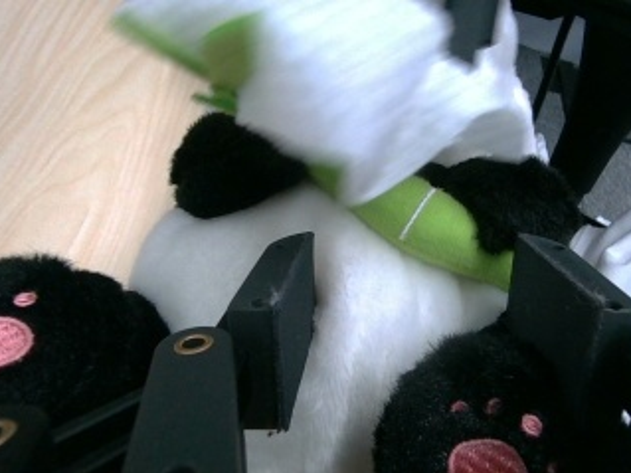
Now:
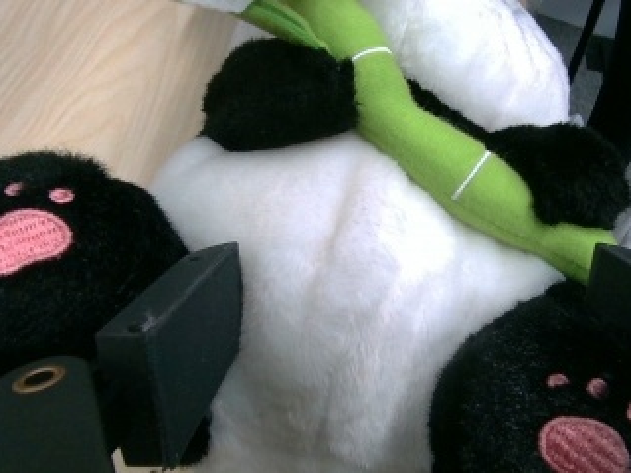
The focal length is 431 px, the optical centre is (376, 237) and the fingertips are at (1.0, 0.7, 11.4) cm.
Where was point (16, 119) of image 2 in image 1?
[0, 163]
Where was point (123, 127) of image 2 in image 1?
[114, 169]
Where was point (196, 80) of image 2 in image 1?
[185, 120]
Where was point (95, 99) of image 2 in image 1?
[84, 140]
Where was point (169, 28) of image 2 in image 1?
[156, 67]
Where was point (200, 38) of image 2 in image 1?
[187, 79]
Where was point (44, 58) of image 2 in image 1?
[27, 98]
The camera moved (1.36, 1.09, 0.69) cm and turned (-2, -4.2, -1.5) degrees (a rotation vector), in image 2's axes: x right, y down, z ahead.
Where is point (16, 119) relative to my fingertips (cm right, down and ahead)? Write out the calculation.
Same point in image 1: (0, 163)
Lens distortion: small
Corrected for the turn = (0, 163) rotated by (2, 4.2, 1.5) degrees = (52, 143)
Parallax in x = 52 - 16 = 36 px
Pixels from centre = 52 - 376 = -324 px
Depth = (focal length × move right - pixels from centre × move ahead) / parallax = (431 × 1.36 - (-324) × 0.69) / 36 = (586.16 - (-223.56)) / 36 = 809.72 / 36 = 22.5 cm
Right of the camera ≈ -19.0 cm
Down from the camera ≈ -6.2 cm
From the fingertips = (right, down, depth) - fingertips = (-19.0, -6.2, 22.5) - (1.0, 0.7, 11.4) = (-20.0, -6.9, 11.1) cm
Between the fingers? no
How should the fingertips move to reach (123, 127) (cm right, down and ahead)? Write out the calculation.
Same point in image 1: (114, 169)
Lens distortion: small
Corrected for the turn = (114, 169) rotated by (2, 4.2, 1.5) degrees = (156, 150)
Parallax in x = 156 - 123 = 33 px
Pixels from centre = 156 - 376 = -220 px
Depth = (focal length × move right - pixels from centre × move ahead) / parallax = (431 × 1.36 - (-220) × 0.69) / 33 = (586.16 - (-151.8)) / 33 = 737.96 / 33 = 22.4 cm
Right of the camera ≈ -13.3 cm
Down from the camera ≈ -5.8 cm
From the fingertips = (right, down, depth) - fingertips = (-13.3, -5.8, 22.4) - (1.0, 0.7, 11.4) = (-14.3, -6.5, 11.0) cm
Between the fingers? no
